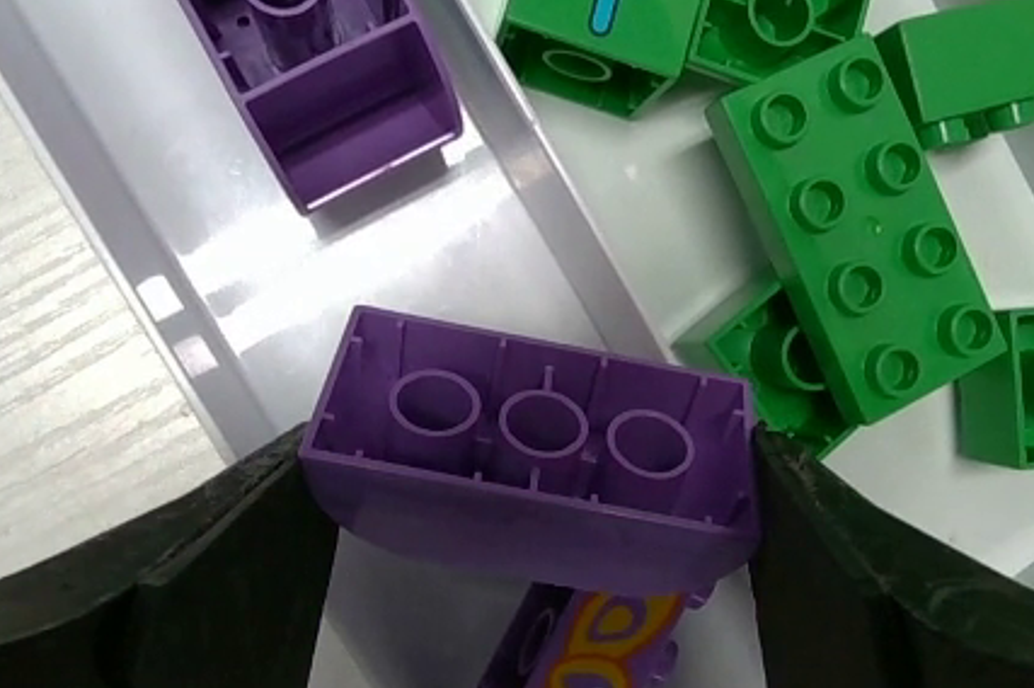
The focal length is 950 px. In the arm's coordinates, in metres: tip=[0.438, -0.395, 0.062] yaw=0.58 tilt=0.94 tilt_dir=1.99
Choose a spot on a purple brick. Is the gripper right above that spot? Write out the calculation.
Purple brick: at (579, 655)
Spot straight below the gripper: (541, 450)
Gap right in the image ≈ 0.010 m
Gap up in the image ≈ -0.036 m
Image right, in the arm's axes = (cos(yaw), sin(yaw)) = (cos(0.58), sin(0.58)) = (0.836, 0.548)
Image up, in the arm's axes = (-sin(yaw), cos(yaw)) = (-0.548, 0.836)
Move = gap right × image right + gap up × image up = 0.010 × (0.836, 0.548) + (-0.036) × (-0.548, 0.836) = (0.028, -0.025) m
New position = tip + move = (0.438, -0.395) + (0.028, -0.025) = (0.466, -0.420) m
Length of the move = √(0.028² + (-0.025)²) = 0.038 m
Lined up (within 0.02 m)? 0.038 ≥ 0.02, so no
